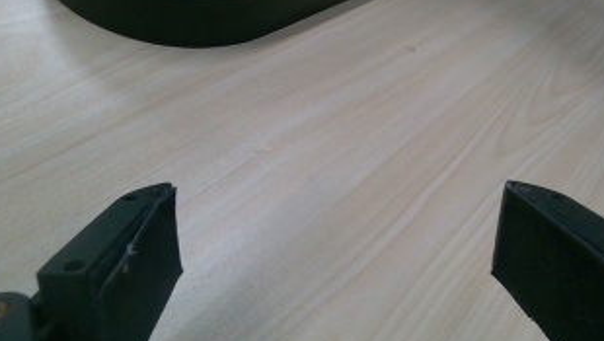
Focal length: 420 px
- Pick the nearer of pixel (587, 184) and pixel (454, 326).
- Closer: pixel (454, 326)
- Along the viewing direction, how far away is pixel (131, 303)? Answer in inches.
- It's roughly 2.9 inches from the lens.
- Judging by depth only, is pixel (131, 283) nearer to the viewer than pixel (197, 314)?
- Yes
- What depth does the camera see pixel (336, 115) at? Answer in inches.
- Its depth is about 8.3 inches.
- Estimate the real-world distance between pixel (336, 115) and pixel (454, 326). Answer in inches.
- It's about 4.3 inches.
- Estimate the true distance between pixel (601, 193) and pixel (587, 184). Answer in inches.
- Estimated: 0.3 inches.
- Pixel (601, 193) — depth? Answer in inches.
- That's 9.1 inches.
